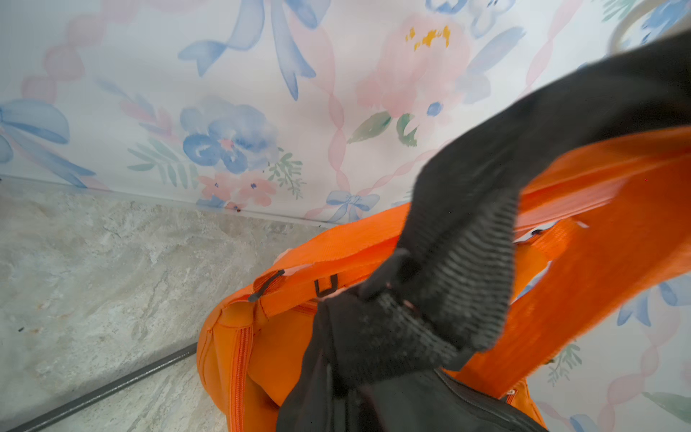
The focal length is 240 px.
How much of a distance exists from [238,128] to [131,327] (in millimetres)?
308

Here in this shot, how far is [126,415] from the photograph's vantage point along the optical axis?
28.5 cm

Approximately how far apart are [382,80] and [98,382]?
0.540 metres

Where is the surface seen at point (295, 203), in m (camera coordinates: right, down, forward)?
(-0.105, -0.036, 0.564)

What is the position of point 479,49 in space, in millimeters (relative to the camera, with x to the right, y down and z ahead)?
(221, -254, 385)

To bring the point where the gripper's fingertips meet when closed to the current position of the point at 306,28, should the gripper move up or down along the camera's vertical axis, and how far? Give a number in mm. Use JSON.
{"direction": "up", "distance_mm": 283}

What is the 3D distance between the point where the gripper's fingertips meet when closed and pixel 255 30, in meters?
0.358

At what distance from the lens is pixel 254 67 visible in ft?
1.095

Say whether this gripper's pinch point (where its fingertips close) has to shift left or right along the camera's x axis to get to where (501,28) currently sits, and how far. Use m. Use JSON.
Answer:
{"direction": "right", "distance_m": 0.246}

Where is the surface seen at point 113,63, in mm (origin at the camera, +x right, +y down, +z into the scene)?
(-275, -179, 292)

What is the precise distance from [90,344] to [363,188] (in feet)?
1.674

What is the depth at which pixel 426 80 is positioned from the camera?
406 mm

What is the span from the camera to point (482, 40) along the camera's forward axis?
0.375 meters

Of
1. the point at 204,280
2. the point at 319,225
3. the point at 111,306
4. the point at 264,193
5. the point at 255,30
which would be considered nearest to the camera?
the point at 255,30

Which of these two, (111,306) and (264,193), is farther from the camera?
(264,193)

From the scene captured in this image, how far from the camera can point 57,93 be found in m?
0.303

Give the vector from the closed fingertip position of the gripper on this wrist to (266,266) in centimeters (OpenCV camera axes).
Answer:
(-14.6, 3.4, 37.8)

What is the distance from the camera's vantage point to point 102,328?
0.314 meters

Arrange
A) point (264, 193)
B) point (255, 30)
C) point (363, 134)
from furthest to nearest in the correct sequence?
point (264, 193) → point (363, 134) → point (255, 30)

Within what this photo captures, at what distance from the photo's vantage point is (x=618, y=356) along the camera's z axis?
55.0 cm

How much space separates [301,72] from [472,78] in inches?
11.66

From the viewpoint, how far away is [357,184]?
0.567 metres

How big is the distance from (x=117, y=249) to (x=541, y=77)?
77.7 cm

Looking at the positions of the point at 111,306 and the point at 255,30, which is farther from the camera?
the point at 111,306

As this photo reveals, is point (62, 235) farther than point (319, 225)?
No

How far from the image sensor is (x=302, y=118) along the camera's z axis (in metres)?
0.408

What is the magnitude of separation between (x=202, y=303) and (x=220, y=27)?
1.189 ft
